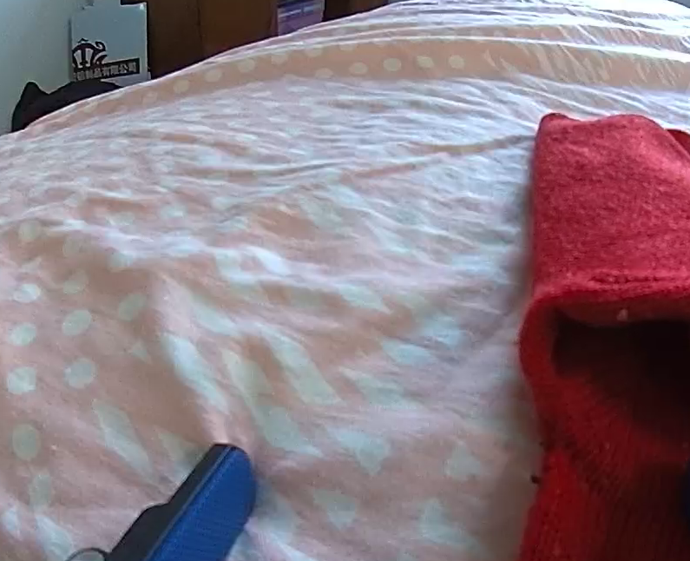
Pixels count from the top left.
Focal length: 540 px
The range from the camera to the spot at (516,409) is 113 millimetres.
The range from the camera to the spot at (116,108) is 282 millimetres.
The range from the camera to the spot at (175,434) is 111 millimetres.
The range from the camera to the spot at (233,23) is 1456 millimetres.
The range from the camera to the spot at (370,267) is 153 millimetres.
The range from the camera to the spot at (368,167) is 198 millimetres.
